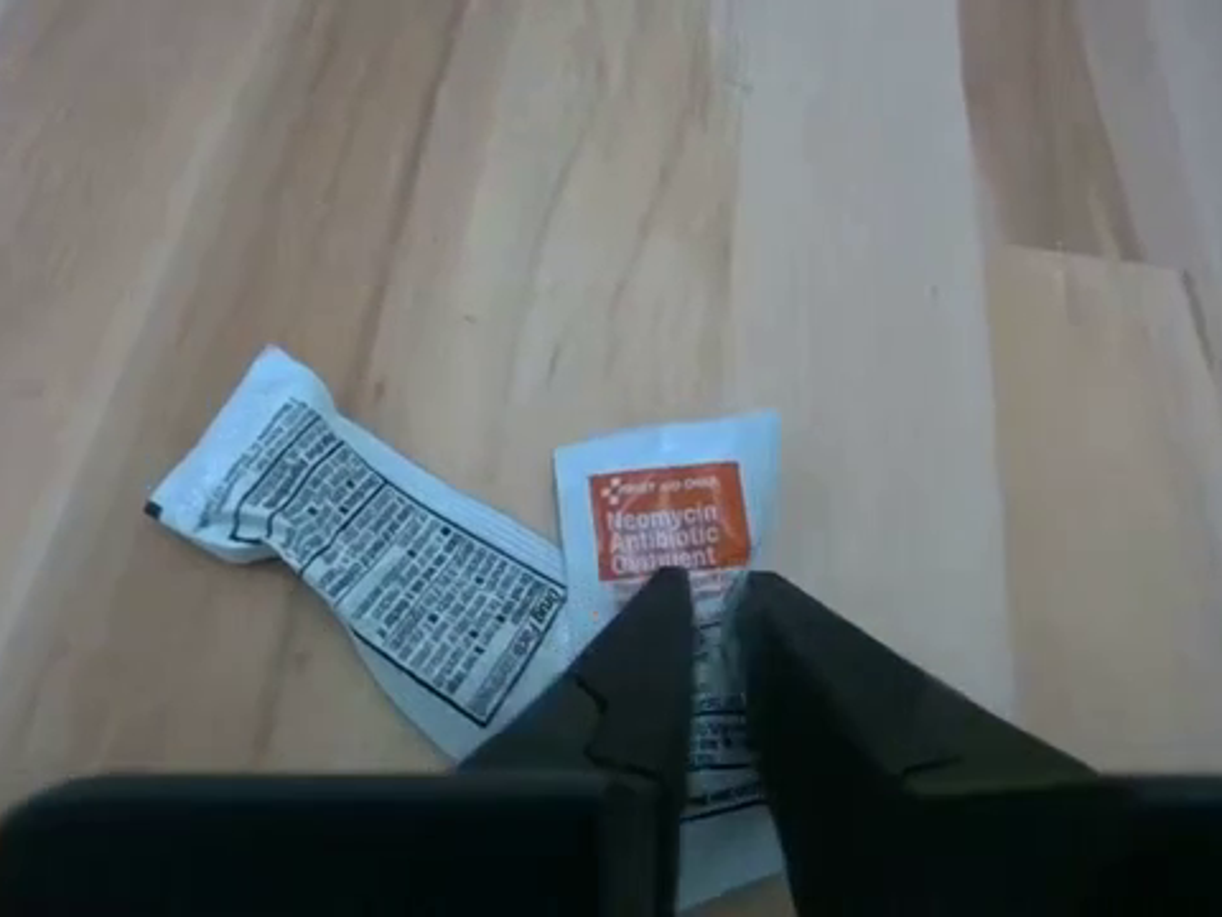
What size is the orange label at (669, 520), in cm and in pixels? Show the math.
Physical span ~ 2.0 cm
Endpoints: (596, 528), (745, 512)
Span in pixels = sqrt((745 - 596)**2 + (528 - 512)**2) = 150 px
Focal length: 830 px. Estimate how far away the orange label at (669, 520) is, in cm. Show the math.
Depth = focal length * physical span / span in pixels = 830 * 2.0 / 150 = 11.1 cm
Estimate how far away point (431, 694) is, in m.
0.10
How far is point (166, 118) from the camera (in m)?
0.14
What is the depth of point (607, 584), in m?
0.11
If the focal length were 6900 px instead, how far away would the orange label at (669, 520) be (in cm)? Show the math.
Depth = focal length * physical span / span in pixels = 6900 * 2.0 / 150 = 92.0 cm
